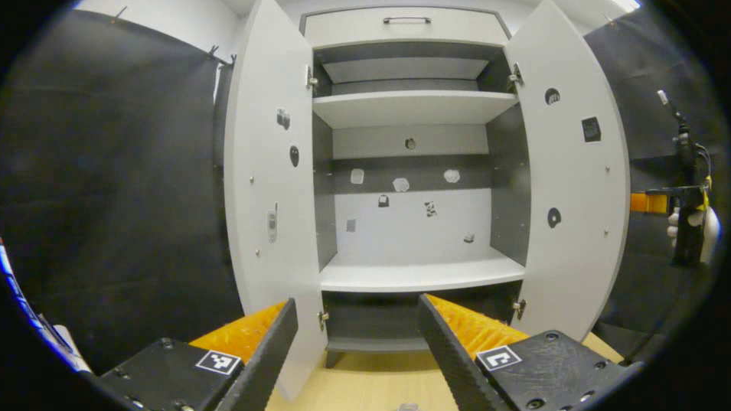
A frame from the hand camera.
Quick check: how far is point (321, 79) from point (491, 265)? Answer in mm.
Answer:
About 665 mm apart.
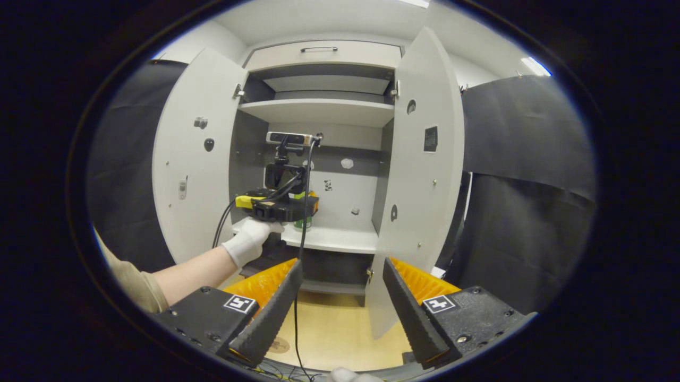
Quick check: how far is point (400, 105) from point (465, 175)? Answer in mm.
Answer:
About 852 mm apart.
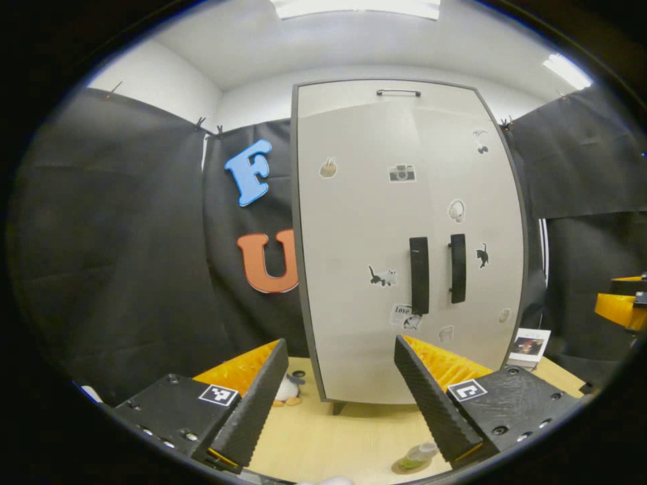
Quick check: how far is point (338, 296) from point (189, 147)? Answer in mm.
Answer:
About 1022 mm apart.
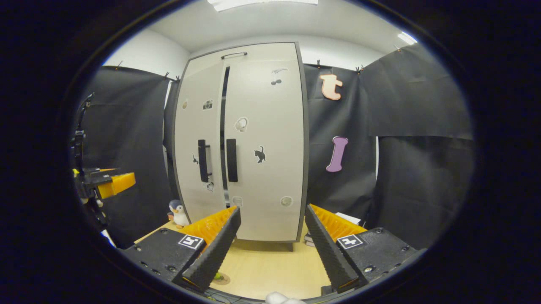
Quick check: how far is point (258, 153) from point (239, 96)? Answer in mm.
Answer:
About 225 mm apart.
